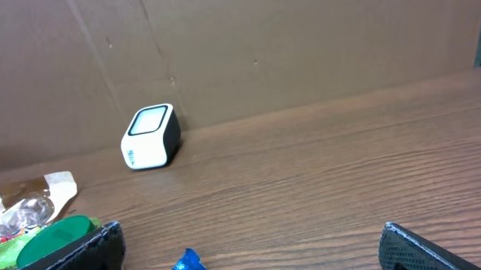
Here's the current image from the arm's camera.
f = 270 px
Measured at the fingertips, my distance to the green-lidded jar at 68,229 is 26 centimetres.
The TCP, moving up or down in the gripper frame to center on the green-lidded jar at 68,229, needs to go 13 centimetres down.
